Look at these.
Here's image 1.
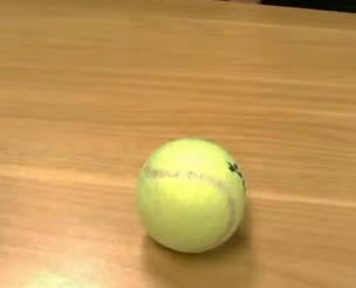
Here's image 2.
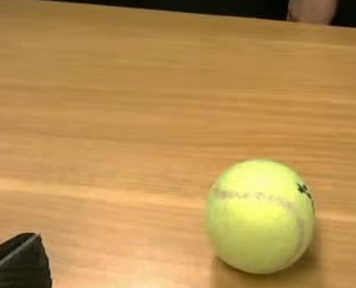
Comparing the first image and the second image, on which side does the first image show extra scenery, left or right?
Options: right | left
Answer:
right
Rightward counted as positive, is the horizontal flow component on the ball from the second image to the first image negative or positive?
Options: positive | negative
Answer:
negative
